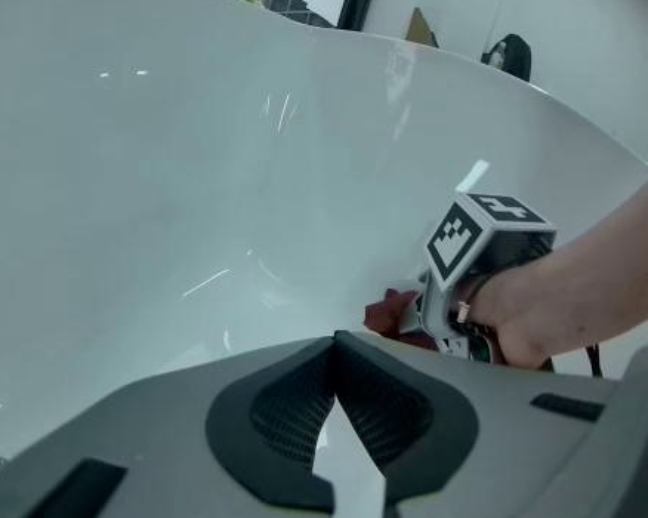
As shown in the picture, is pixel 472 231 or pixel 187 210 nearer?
pixel 472 231

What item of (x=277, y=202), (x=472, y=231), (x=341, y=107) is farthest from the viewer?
(x=277, y=202)

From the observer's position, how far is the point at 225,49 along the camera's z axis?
0.220m

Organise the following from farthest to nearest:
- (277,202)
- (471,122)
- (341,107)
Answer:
1. (277,202)
2. (341,107)
3. (471,122)

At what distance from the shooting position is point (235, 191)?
0.362 metres

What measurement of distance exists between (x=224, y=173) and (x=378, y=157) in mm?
249

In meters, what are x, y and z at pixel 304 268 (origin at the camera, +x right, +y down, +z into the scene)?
(-0.035, 0.017, 0.393)

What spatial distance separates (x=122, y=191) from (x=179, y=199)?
87 millimetres

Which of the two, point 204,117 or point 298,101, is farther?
point 298,101

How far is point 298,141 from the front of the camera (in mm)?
346

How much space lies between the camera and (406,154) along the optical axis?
0.286 m

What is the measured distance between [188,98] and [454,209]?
0.340m

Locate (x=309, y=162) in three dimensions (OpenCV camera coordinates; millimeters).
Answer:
(-24, -161, 349)

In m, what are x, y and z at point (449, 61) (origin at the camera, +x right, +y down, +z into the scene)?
(0.177, -0.273, 0.216)

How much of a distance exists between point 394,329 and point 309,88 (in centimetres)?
39.6

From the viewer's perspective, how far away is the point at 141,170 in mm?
236

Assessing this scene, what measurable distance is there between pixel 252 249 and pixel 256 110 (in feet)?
0.813

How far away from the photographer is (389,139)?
11.42 inches

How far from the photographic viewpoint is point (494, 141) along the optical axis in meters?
0.226

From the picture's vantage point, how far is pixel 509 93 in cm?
19.5

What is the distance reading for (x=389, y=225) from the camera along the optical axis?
0.323 meters

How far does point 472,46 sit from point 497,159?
67.05 inches

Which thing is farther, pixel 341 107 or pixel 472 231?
pixel 341 107
